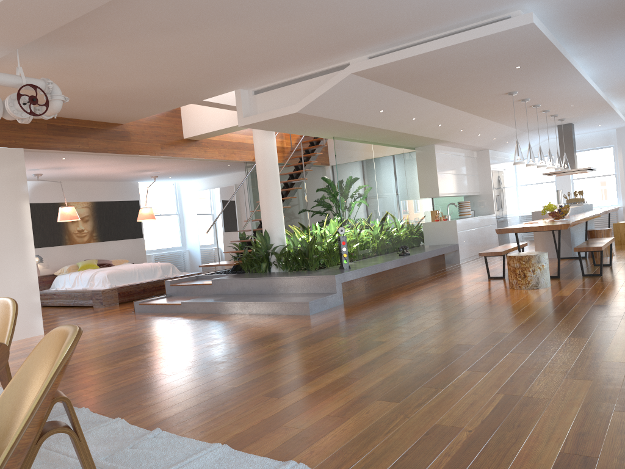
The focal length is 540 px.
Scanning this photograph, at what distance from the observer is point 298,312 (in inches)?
241

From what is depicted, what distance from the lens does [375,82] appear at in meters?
6.07

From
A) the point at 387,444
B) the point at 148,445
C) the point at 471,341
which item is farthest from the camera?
the point at 471,341

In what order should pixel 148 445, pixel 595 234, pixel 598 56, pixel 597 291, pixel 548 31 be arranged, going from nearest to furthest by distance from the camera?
pixel 148 445 < pixel 548 31 < pixel 597 291 < pixel 598 56 < pixel 595 234

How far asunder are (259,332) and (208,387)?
174cm

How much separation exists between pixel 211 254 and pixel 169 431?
1017cm

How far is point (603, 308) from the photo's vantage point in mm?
4828

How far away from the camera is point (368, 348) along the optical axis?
167 inches

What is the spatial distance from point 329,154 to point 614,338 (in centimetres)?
893

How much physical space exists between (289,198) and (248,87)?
127 inches

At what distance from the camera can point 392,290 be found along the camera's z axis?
7315 millimetres

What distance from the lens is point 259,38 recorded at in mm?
4836

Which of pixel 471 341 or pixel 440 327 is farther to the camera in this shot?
pixel 440 327

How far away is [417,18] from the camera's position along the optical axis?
15.5 ft

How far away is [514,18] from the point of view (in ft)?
15.3

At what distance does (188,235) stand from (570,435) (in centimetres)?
1192

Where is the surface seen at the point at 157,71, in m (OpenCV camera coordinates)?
(-1.57, -1.65, 5.47)

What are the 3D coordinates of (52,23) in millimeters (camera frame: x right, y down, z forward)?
(-1857, -1508, 3871)

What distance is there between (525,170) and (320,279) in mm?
9688

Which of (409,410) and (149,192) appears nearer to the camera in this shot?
(409,410)

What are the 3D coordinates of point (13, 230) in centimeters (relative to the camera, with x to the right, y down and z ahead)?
(-353, -5, 640)

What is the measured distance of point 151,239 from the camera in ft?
41.8

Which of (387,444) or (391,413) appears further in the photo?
(391,413)
